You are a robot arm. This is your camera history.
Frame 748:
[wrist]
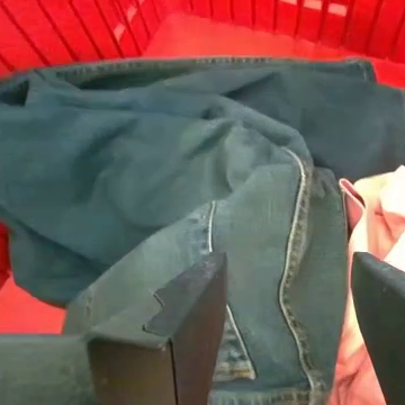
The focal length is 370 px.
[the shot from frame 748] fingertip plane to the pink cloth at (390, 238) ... 186 mm
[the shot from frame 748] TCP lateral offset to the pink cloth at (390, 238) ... right 102 mm
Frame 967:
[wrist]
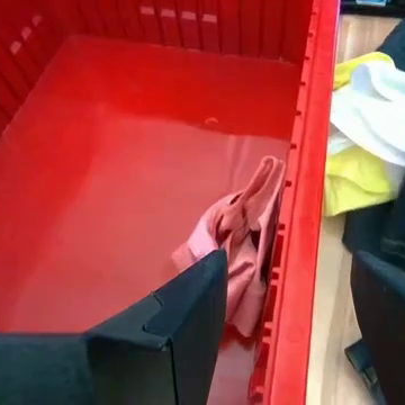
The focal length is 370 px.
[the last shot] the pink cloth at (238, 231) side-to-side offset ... left 28 mm
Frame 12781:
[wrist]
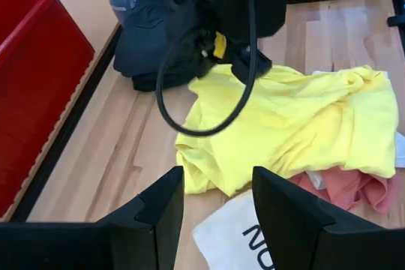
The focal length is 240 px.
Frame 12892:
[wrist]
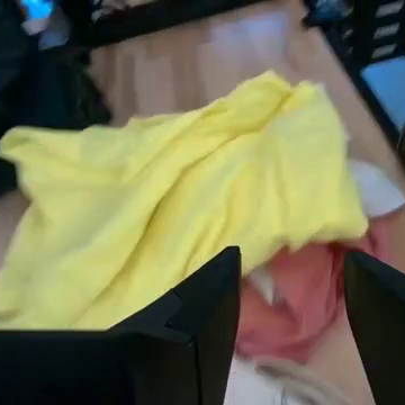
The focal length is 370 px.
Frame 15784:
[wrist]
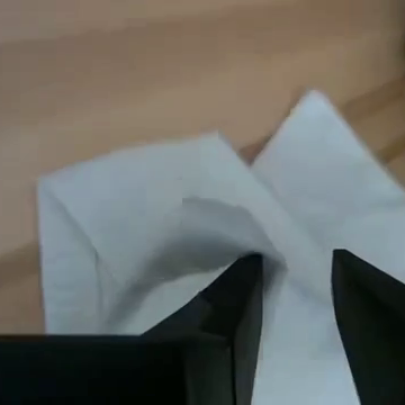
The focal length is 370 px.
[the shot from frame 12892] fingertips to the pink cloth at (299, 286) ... 188 mm
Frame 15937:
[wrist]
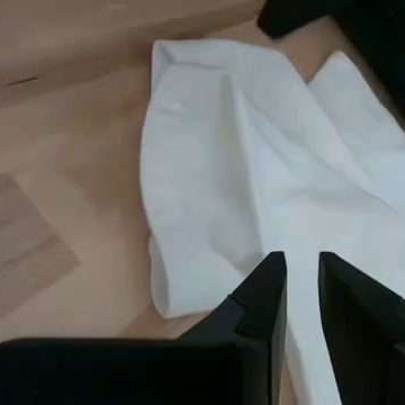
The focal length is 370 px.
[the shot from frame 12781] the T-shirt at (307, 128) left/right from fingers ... right 177 mm
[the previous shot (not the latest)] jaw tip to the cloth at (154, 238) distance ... 87 mm
